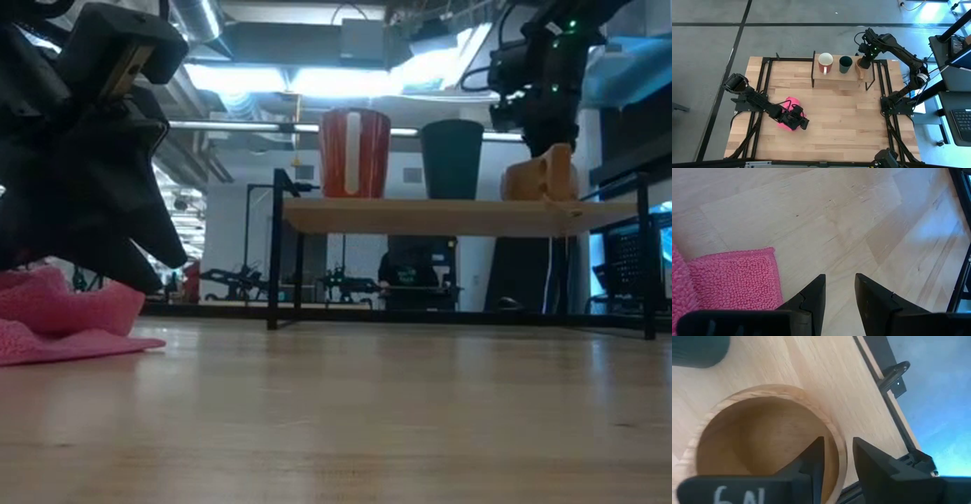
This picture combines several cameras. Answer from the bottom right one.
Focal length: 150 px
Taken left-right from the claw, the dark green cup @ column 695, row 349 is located 99 mm to the left.
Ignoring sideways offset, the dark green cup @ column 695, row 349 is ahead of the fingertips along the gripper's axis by 20 mm.
